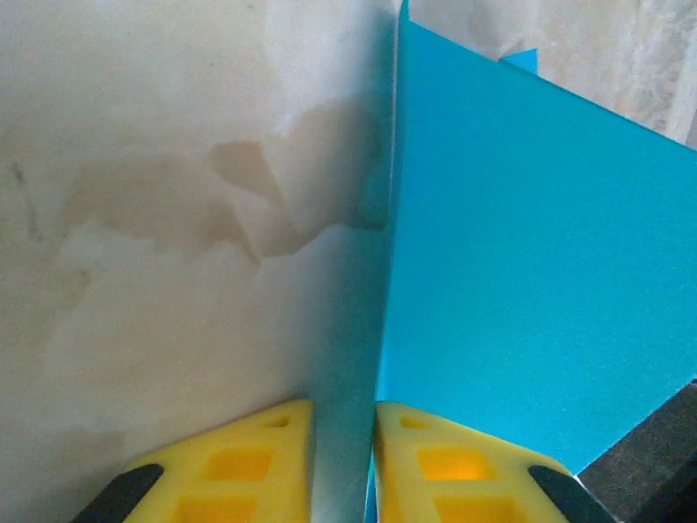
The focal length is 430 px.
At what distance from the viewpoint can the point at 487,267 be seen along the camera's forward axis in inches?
3.96

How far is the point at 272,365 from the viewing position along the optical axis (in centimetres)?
8.4

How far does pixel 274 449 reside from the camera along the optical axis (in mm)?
70

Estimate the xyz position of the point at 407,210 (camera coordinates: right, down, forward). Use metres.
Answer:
(0.015, -0.012, 0.097)

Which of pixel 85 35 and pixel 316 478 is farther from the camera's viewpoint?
pixel 316 478

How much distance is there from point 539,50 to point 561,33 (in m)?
0.018

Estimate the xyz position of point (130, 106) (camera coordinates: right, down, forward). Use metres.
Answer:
(-0.026, -0.020, 0.053)

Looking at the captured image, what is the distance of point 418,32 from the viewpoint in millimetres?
82

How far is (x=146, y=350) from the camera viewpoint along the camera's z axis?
0.063 meters

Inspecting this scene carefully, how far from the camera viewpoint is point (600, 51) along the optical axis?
0.588 feet

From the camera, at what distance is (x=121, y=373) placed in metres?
0.061

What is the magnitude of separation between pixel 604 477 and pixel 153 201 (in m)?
0.156

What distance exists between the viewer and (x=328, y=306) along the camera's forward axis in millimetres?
92

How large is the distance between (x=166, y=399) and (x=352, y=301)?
1.75 inches

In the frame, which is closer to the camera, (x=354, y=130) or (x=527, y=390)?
(x=354, y=130)

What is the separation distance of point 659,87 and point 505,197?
0.291 metres

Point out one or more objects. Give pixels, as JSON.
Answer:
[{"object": "plane", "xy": [523, 274]}]

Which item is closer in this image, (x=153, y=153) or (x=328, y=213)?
(x=153, y=153)
